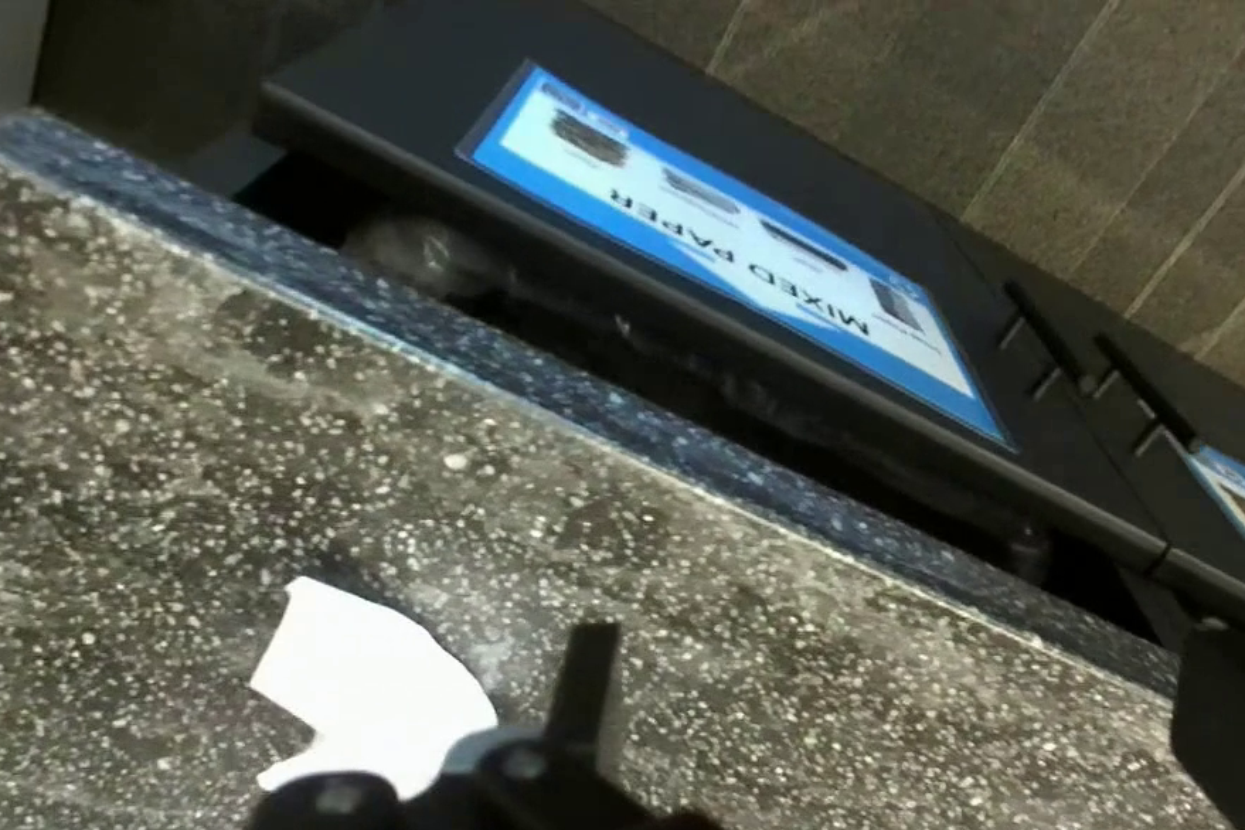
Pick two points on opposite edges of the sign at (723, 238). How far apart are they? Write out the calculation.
Actual size ≈ 27.8 cm
Endpoints: (500, 113), (969, 376)
Size in the image = √((969 − 500)² + (376 − 113)²) = 538 px
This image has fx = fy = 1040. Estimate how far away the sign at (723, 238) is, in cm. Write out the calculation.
Depth = focal length × actual size ÷ size in the image = 1040 × 27.8 ÷ 538 = 53.7 cm
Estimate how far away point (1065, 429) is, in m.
0.58
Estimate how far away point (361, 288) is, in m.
0.26
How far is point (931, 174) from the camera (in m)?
1.02
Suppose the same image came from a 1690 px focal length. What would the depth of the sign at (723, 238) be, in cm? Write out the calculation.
Depth = focal length × actual size ÷ size in the image = 1690 × 27.8 ÷ 538 = 87.3 cm
